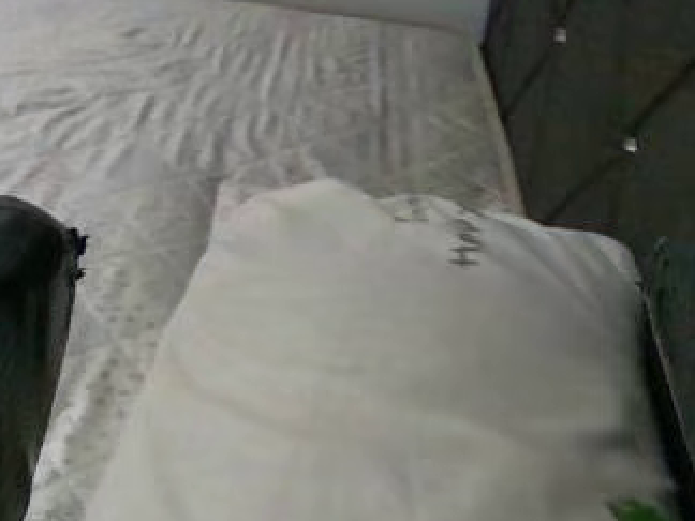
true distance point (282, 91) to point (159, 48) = 19.0 centimetres.
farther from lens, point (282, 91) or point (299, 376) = Point (282, 91).
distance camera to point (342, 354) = 49.2 centimetres.
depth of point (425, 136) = 104.7 centimetres.
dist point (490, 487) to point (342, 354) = 11.8 centimetres.
